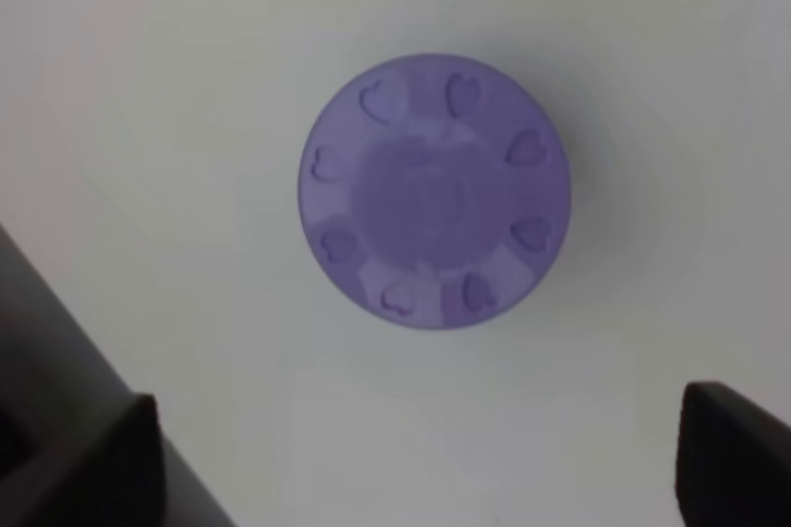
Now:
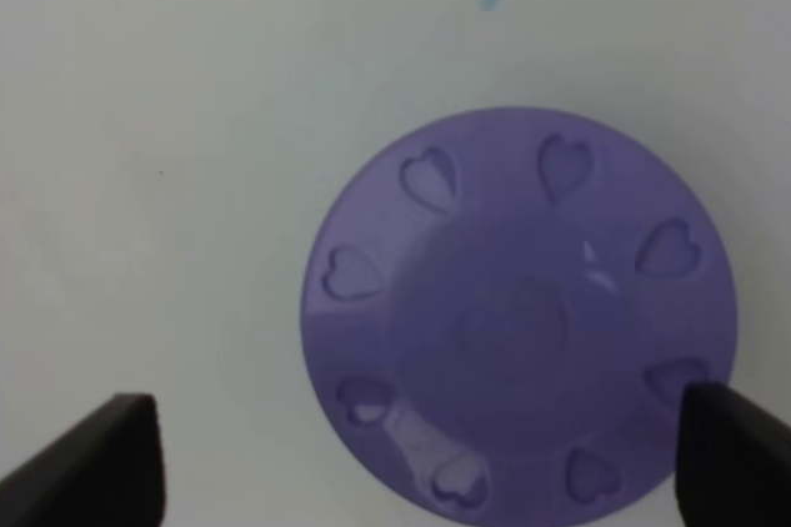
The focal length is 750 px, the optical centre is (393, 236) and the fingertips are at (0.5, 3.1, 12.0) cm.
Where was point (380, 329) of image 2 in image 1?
[347, 198]
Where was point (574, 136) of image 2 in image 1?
[469, 74]
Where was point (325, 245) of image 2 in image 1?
[312, 146]
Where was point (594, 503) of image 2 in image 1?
[481, 311]
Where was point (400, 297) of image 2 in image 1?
[360, 179]
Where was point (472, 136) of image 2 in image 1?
[405, 73]
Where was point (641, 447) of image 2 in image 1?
[510, 274]
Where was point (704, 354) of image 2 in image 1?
[547, 215]
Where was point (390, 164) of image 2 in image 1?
[353, 92]
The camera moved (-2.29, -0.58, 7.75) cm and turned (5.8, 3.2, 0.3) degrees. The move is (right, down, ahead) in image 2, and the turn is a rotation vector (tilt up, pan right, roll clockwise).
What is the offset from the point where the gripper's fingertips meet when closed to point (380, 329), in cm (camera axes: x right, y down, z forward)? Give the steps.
Same point in image 1: (347, 198)
Lens distortion: small
With the camera's turn undone = (347, 198) rotated by (-5.8, -3.2, -0.3) degrees = (305, 274)
Shift in x = 305 - 380 = -75 px
Pixels from centre = 305 - 393 = -88 px
Depth = (focal length * move right - pixels from centre * move ahead) / shift = (750 * (-2.29) - (-88) * 7.75) / (-75) = (-1717.5 - (-682)) / (-75) = -1035.5 / (-75) = 13.8 cm
Right of the camera = (x - centre x) * depth / focal length = (380 - 393) * 13.8 / 750 = -0.2 cm
Down from the camera = (y - centre y) * depth / focal length = (329 - 236) * 13.8 / 750 = 1.7 cm
Offset = (right, down, depth) - fingertips = (-0.2, 1.7, 13.8) - (0.5, 3.1, 12.0) = (-0.7, -1.4, 1.8) cm
Between the fingers? no
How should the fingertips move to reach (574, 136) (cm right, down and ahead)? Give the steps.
Same point in image 1: (469, 74)
Lens distortion: small
With the camera's turn undone = (469, 74) rotated by (-5.8, -3.2, -0.3) degrees = (425, 152)
Shift in x = 425 - 574 = -149 px
Pixels from centre = 425 - 393 = 32 px
Depth = (focal length * move right - pixels from centre * move ahead) / shift = (750 * (-2.29) - 32 * 7.75) / (-149) = (-1717.5 - 248) / (-149) = -1965.5 / (-149) = 13.2 cm
Right of the camera = (x - centre x) * depth / focal length = (574 - 393) * 13.2 / 750 = 3.2 cm
Down from the camera = (y - centre y) * depth / focal length = (136 - 236) * 13.2 / 750 = -1.8 cm
Offset = (right, down, depth) - fingertips = (3.2, -1.8, 13.2) - (0.5, 3.1, 12.0) = (2.7, -4.9, 1.2) cm
Between the fingers? no
